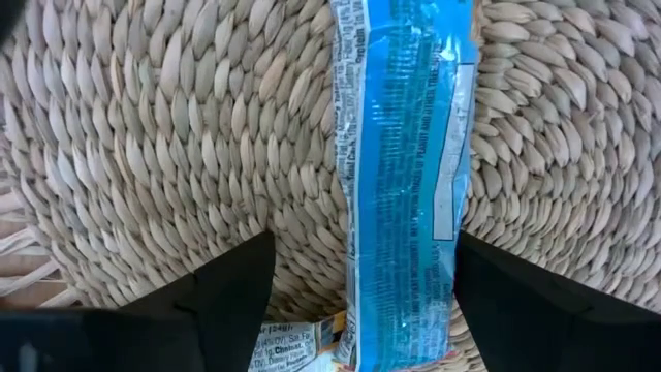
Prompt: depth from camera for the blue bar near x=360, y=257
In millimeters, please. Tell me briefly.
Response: Somewhere near 88 millimeters.

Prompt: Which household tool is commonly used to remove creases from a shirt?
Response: A clothes iron.

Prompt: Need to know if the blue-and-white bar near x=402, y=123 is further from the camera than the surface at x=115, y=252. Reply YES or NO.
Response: NO

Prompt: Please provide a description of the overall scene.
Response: A shiny blue wrapper with printed text rests on a beige woven surface, between two dark gripper fingers. Part of another printed wrapper, pale with an orange edge, is visible near the bottom of the view.

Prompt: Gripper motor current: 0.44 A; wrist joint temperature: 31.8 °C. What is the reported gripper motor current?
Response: 0.44 A.

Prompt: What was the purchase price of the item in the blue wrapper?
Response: The photo cannot show that.

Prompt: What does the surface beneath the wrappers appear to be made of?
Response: Woven natural plant fibre.

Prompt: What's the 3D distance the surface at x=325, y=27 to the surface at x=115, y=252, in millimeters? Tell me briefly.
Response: Best guess: 96 millimeters.

